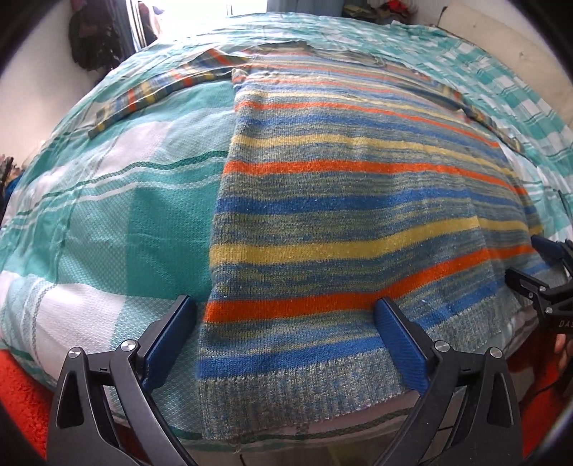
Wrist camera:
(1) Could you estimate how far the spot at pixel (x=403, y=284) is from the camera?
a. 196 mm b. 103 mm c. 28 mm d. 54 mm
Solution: b.
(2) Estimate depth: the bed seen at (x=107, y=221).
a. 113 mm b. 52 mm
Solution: a.
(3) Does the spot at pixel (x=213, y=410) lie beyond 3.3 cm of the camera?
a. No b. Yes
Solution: b.
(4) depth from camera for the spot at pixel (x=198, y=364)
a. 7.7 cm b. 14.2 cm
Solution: a.
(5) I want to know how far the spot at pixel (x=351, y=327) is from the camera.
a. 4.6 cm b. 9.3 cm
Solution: b.
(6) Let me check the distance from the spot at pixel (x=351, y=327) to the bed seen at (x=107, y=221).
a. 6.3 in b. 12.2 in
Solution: a.
